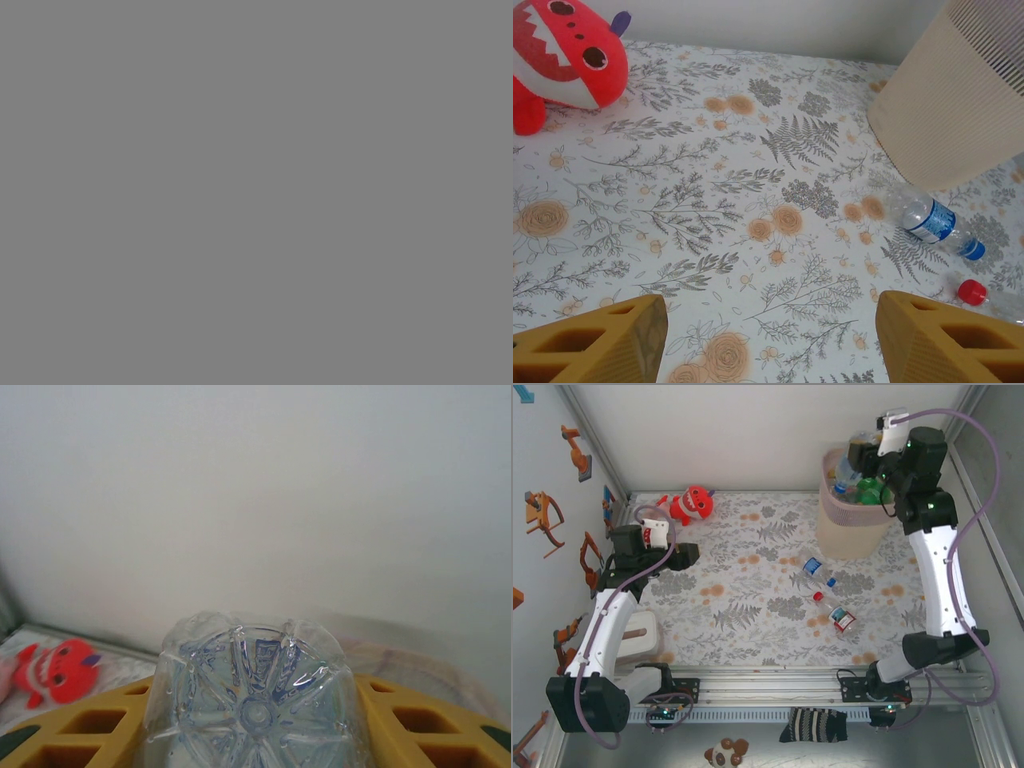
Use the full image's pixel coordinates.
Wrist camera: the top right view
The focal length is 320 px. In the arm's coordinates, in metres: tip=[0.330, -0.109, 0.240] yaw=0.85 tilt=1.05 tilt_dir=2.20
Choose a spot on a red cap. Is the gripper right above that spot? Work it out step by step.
Red cap: pixel (972, 293)
Going straight down, the gripper lands at: (680, 363)
Gap right in the picture ≈ 0.360 m
Gap up in the picture ≈ 0.084 m
Picture right, in the arm's axes = (cos(yaw), sin(yaw)) = (cos(0.85), sin(0.85)) = (0.660, 0.751)
Picture up, in the arm's axes = (-sin(yaw), cos(yaw)) = (-0.751, 0.660)
Move = gap right × picture right + gap up × picture up = 0.360 × (0.660, 0.751) + 0.084 × (-0.751, 0.660) = (0.175, 0.326) m
Target = tip + move = (0.330, -0.109) + (0.175, 0.326) = (0.505, 0.217) m
Distance to move = √(0.175² + 0.326²) = 0.370 m
Lined up (within 0.02 m)? 0.370 ≥ 0.02, so no
